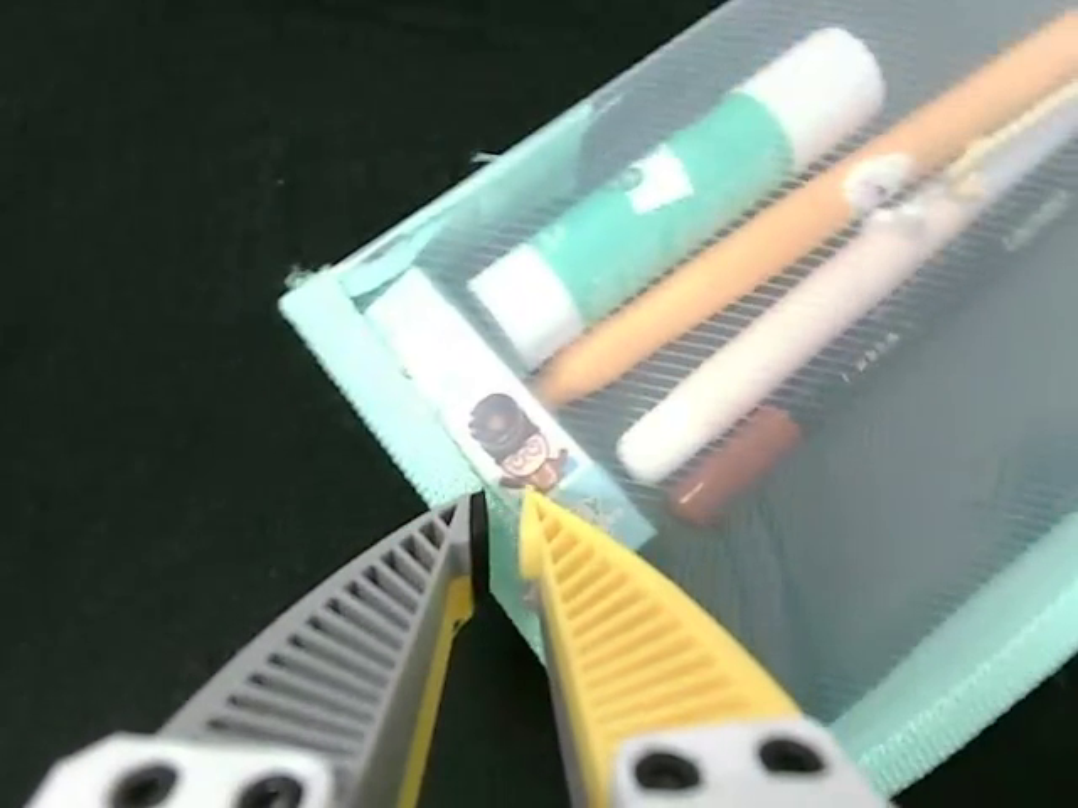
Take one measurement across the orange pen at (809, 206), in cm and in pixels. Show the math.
True span ≈ 1.1 cm
Endpoints: (798, 189), (831, 238)
Span in the image = √((831 - 798)² + (238 - 189)²) = 59 px
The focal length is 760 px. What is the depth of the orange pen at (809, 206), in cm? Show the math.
Distance = focal length × true span / span in the image = 760 × 1.1 / 59 = 14.2 cm
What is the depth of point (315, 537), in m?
0.143
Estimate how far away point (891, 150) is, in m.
0.147
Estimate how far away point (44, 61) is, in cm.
15.1
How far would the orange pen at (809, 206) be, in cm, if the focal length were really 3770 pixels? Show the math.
Distance = focal length × true span / span in the image = 3770 × 1.1 / 59 = 70.3 cm
